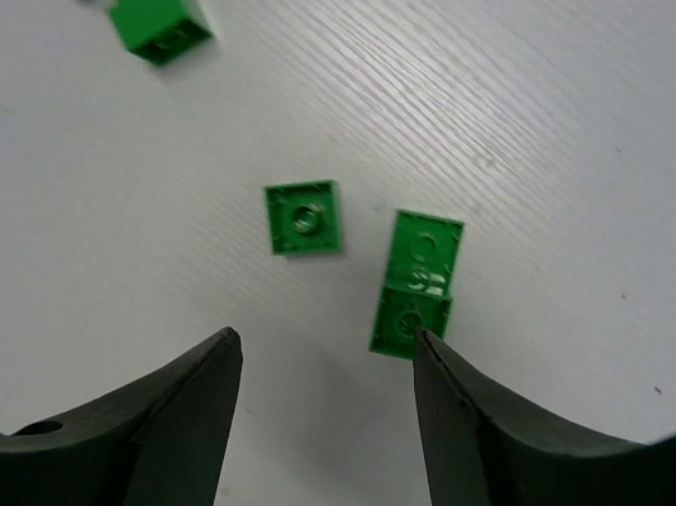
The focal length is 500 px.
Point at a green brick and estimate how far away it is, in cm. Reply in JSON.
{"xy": [303, 210], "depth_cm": 22.9}
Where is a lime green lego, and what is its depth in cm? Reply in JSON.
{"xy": [160, 20], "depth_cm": 20.6}
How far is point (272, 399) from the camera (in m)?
0.268
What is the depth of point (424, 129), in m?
0.233
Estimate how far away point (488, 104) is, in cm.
22.8
